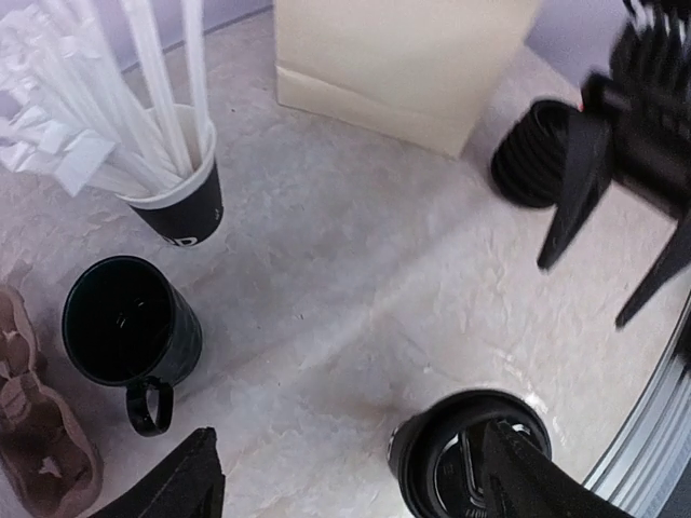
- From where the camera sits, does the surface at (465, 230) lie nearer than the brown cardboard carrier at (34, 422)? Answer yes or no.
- no
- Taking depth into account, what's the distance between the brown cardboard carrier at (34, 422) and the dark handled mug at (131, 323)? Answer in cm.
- 13.0 cm
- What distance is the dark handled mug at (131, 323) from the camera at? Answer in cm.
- That's 28.4 cm.
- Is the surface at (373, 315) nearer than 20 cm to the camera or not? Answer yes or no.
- no
